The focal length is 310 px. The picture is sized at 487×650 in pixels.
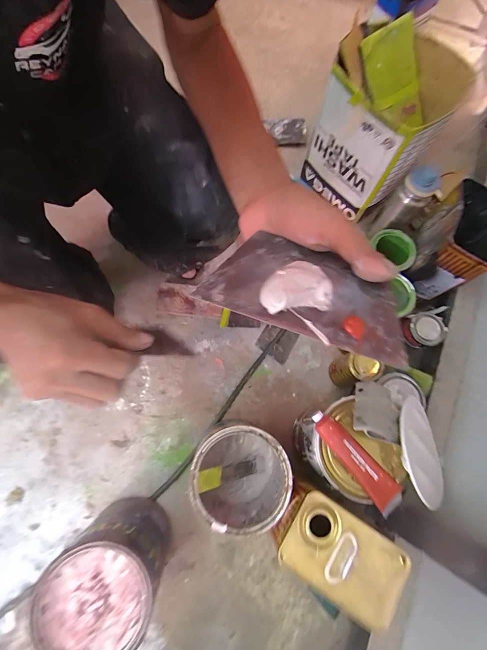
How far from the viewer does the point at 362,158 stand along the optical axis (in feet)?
2.125

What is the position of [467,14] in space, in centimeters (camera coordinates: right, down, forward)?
(66.7, -92.1, 91.7)

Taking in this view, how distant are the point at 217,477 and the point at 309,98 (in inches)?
43.12

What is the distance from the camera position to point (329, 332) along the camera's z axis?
206 mm

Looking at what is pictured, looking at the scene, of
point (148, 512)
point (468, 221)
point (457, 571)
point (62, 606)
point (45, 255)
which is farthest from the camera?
point (468, 221)

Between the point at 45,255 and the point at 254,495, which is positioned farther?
the point at 254,495

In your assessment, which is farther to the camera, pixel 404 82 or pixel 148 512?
pixel 404 82

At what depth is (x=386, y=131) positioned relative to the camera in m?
0.554

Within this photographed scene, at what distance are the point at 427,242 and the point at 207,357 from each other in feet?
1.816

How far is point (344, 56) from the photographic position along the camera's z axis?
59.0cm

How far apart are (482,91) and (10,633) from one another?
5.365 feet

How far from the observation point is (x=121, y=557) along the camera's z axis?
44.2cm

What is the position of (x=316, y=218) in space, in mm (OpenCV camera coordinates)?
(57, -83, 240)

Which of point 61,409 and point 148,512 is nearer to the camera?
point 148,512

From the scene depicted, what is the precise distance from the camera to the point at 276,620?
58.6cm

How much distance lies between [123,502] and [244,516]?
25.6 centimetres

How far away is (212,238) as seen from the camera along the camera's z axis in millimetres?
406

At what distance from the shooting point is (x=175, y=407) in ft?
2.307

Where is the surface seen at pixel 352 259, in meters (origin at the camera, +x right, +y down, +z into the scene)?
(0.084, -0.050, 0.237)

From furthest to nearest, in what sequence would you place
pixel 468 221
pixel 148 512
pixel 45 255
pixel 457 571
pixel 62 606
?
1. pixel 468 221
2. pixel 148 512
3. pixel 62 606
4. pixel 457 571
5. pixel 45 255

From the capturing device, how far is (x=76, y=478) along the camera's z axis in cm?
64.7

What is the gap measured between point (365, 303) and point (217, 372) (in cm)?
54.2

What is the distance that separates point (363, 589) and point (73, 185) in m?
0.684
